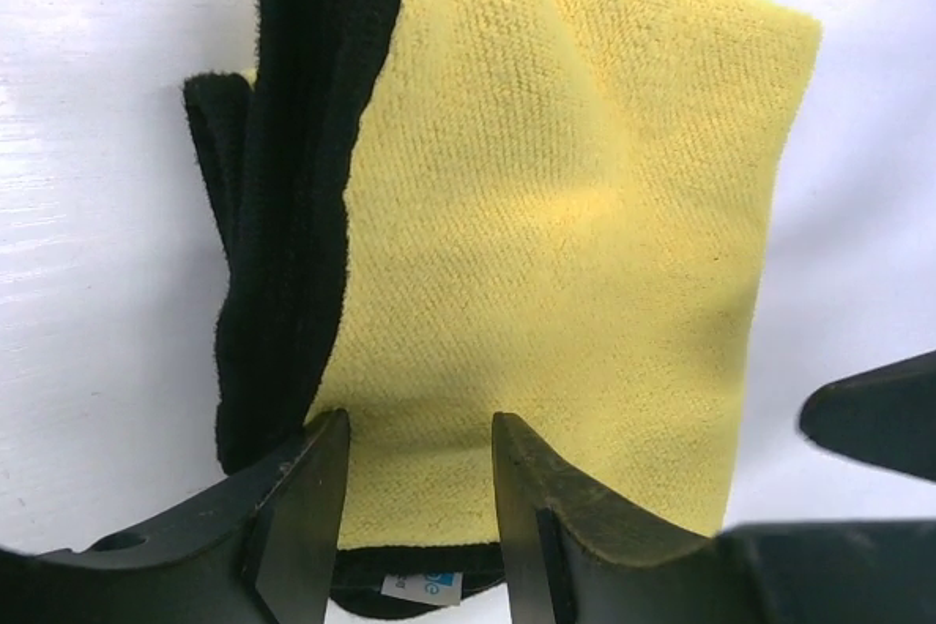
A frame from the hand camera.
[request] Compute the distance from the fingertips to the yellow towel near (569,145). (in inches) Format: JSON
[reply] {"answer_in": 2.9}
